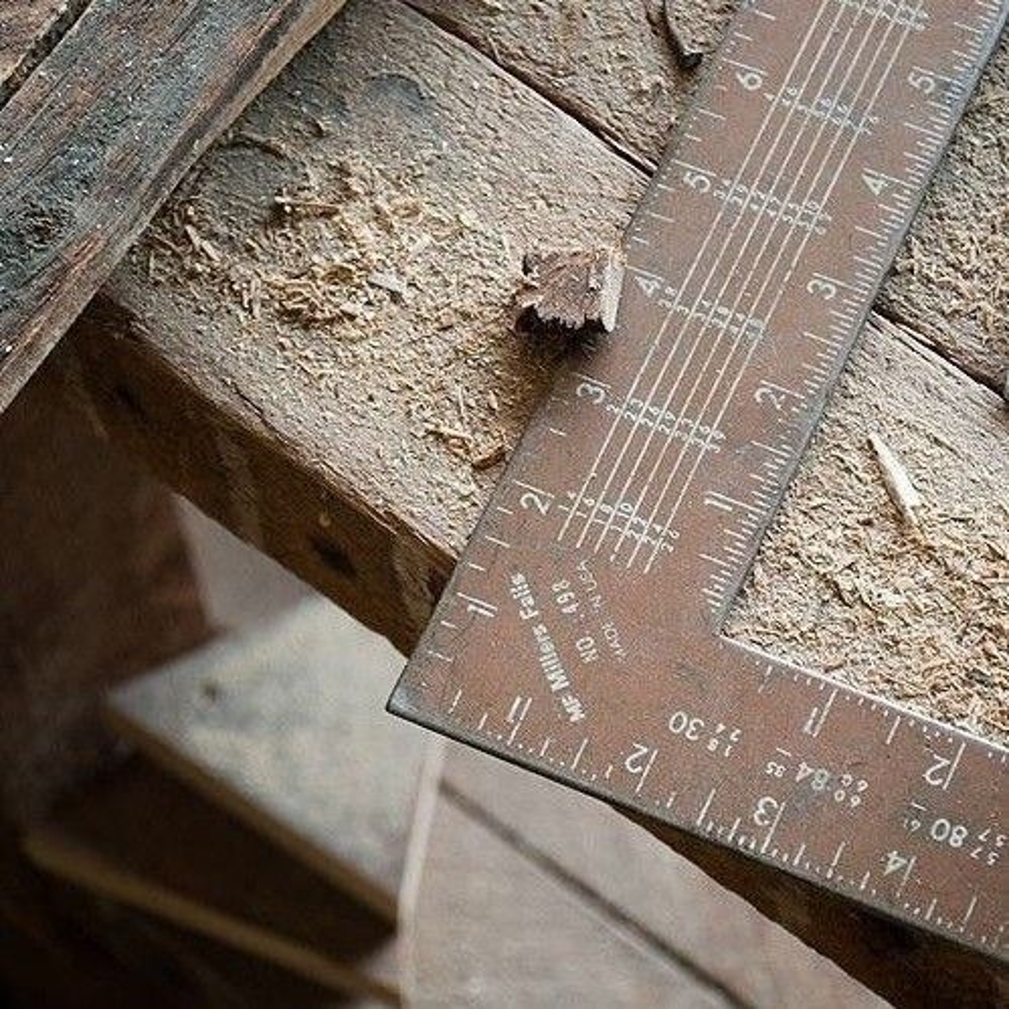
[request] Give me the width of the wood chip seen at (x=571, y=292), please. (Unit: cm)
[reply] 2.2 cm
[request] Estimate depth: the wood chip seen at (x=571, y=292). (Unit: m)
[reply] 0.591 m
